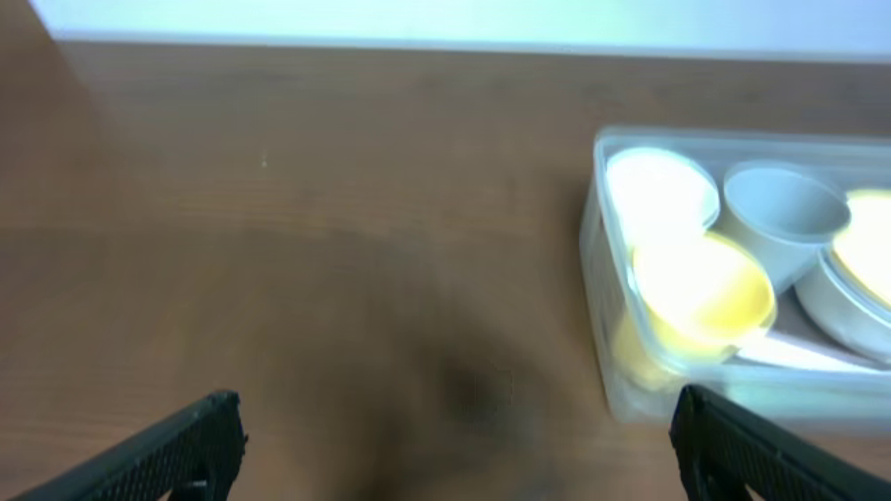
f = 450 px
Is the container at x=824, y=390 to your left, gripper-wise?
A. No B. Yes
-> A
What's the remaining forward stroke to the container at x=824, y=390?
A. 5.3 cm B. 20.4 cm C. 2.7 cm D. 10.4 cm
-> D
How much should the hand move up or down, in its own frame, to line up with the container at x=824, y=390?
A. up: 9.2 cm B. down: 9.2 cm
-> B
